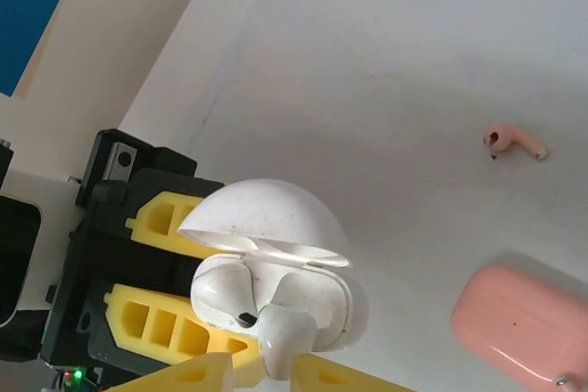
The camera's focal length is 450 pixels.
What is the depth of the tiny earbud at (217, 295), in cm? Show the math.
Actual size ≈ 1.7 cm
Opposite edges: (191, 295), (253, 295)
Apparent size = 253 - 191 = 62 px
Depth = focal length * actual size / apparent size = 450 * 1.7 / 62 = 12.3 cm
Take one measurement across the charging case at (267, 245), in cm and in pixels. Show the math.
Actual size ≈ 5.1 cm
Opposite edges: (199, 205), (367, 304)
Apparent size = sqrt((367 - 199)^2 + (304 - 205)^2) = 195 px
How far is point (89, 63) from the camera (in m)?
0.640
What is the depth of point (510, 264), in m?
0.223
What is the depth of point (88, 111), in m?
0.670
